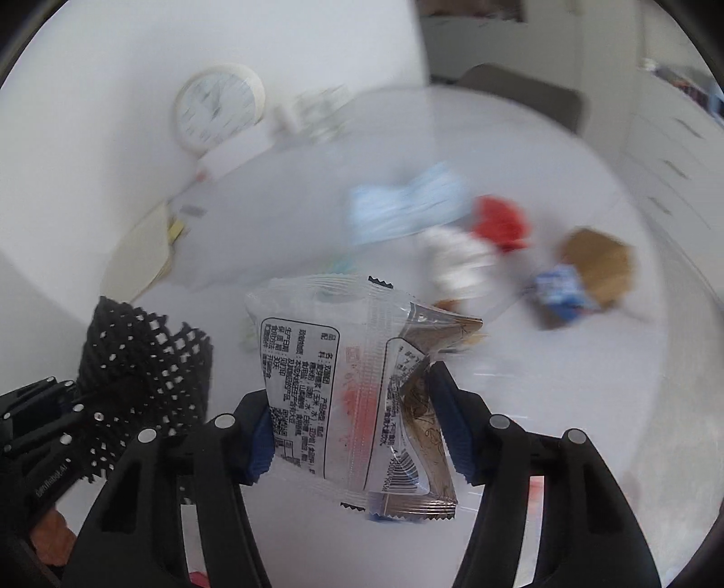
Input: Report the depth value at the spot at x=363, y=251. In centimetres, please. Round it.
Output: 36cm
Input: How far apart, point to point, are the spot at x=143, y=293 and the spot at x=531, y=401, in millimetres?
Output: 666mm
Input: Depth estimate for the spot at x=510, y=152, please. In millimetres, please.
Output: 412mm
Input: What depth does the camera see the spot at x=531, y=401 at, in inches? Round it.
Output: 8in
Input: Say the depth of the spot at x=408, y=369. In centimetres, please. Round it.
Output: 10cm
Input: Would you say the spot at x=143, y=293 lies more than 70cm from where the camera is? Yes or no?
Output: No
